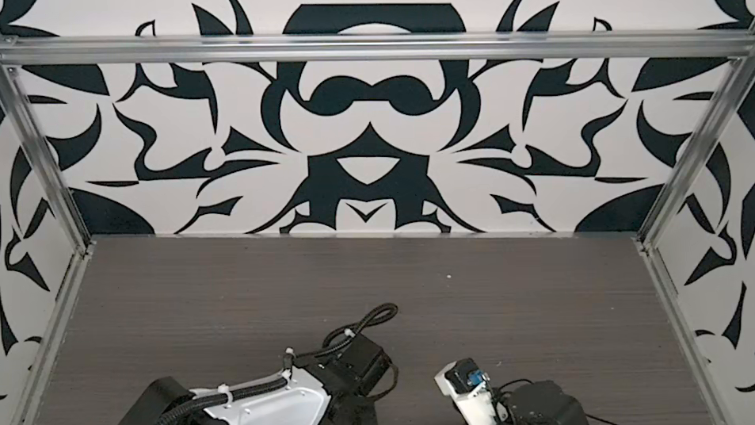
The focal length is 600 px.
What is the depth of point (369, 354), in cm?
76.6
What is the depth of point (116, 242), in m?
1.24
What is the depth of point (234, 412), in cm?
54.1
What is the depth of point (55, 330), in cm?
114.4
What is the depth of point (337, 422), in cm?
71.5
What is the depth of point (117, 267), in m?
1.22
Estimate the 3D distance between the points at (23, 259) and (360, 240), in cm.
63.2
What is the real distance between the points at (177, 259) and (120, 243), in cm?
12.1
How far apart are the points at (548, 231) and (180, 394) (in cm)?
97.1
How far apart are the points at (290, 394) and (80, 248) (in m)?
0.82
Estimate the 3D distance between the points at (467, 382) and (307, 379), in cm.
17.9
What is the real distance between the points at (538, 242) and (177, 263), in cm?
75.9
